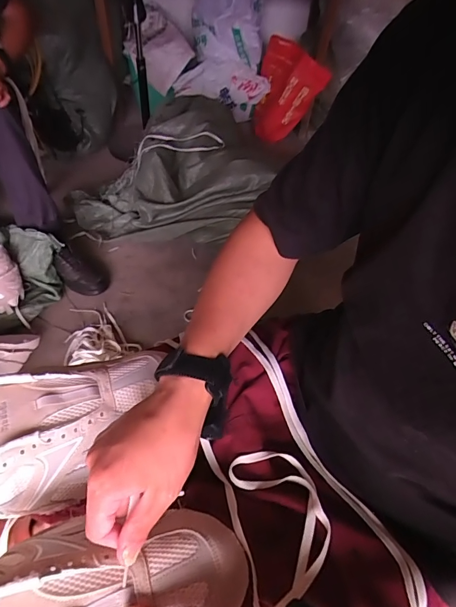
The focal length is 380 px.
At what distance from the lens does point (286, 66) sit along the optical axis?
64.83 inches

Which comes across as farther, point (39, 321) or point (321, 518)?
point (39, 321)

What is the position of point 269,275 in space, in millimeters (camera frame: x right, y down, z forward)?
(44, -29, 394)

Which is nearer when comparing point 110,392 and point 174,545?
point 174,545

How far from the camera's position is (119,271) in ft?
4.191

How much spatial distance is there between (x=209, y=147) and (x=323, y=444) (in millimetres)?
1103

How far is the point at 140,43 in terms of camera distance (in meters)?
1.525

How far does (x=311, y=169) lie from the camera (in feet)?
1.096

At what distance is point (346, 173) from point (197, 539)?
33.0 centimetres

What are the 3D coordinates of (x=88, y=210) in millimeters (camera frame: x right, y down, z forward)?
(-530, -353, 1422)

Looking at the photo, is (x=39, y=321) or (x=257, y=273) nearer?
(x=257, y=273)

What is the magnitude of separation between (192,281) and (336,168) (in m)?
0.947

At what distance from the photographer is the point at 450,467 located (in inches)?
11.46

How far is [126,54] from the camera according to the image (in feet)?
6.190

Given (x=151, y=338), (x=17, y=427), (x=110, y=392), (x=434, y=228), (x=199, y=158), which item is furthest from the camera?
(x=199, y=158)

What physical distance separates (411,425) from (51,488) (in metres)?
0.333

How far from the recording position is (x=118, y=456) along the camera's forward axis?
28.3 cm

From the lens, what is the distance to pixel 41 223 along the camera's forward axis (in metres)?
1.169

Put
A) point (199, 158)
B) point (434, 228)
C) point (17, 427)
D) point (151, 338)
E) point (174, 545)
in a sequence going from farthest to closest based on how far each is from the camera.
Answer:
point (199, 158), point (151, 338), point (17, 427), point (174, 545), point (434, 228)

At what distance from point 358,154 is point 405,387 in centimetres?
19.3

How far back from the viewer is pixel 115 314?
113.4 centimetres

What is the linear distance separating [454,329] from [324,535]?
0.695 feet

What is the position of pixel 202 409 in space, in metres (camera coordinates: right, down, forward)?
(-0.021, 0.088, 0.313)
